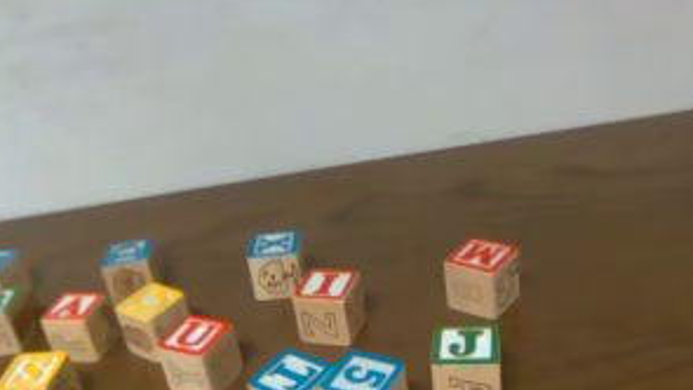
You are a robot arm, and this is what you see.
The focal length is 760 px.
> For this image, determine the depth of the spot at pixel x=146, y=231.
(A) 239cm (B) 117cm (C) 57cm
C
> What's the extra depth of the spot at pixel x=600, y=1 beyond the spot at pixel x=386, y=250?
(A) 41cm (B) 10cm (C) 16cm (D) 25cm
B
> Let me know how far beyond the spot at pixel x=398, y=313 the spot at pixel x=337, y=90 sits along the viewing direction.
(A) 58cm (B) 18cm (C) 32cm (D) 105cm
B
